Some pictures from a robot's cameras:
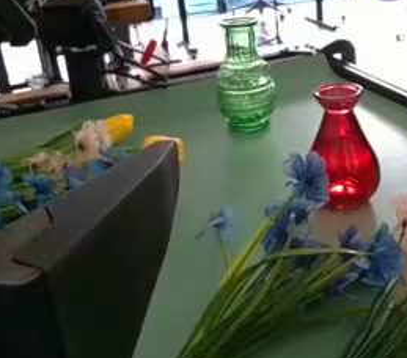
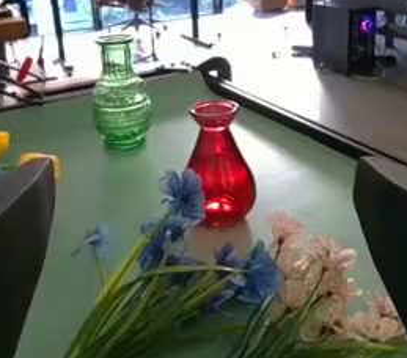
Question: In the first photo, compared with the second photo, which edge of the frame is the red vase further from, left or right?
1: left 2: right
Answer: 1

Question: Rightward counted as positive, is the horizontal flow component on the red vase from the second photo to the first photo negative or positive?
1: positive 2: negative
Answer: 1

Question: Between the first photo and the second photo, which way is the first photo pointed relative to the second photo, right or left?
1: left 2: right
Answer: 1

